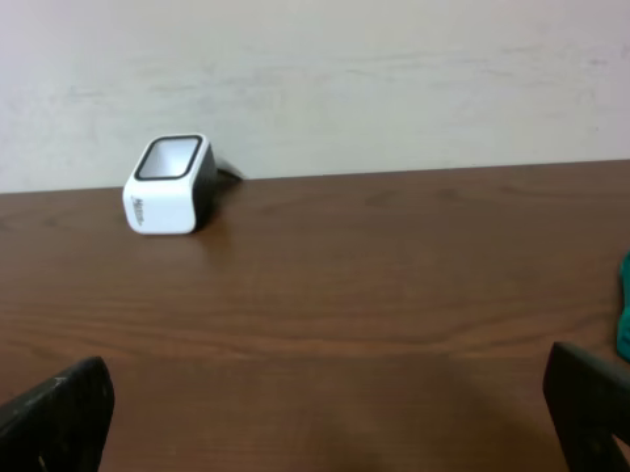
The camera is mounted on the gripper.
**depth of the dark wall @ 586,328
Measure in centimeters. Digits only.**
Can't see any dark wall.

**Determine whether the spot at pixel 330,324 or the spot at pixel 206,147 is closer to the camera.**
spot at pixel 330,324

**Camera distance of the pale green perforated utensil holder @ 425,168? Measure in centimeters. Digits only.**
Not in view.

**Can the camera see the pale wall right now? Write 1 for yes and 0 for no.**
1

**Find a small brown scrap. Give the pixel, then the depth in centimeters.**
Not found.

